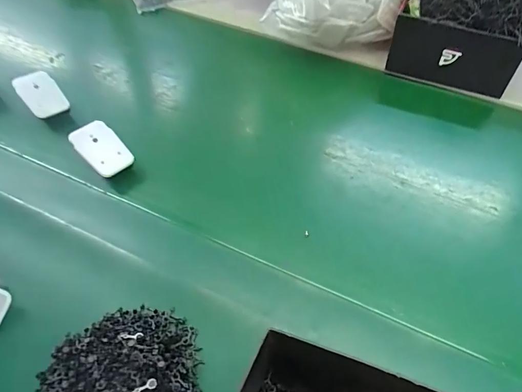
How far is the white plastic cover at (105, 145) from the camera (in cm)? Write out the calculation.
Edges: (82, 126), (121, 171)
Physical size ≈ 6.9 cm
Apparent size = √((121 - 82)² + (171 - 126)²) = 60 px
Focal length ≈ 350 px
Depth = focal length · physical size / apparent size = 350 · 6.9 / 60 = 40.2 cm
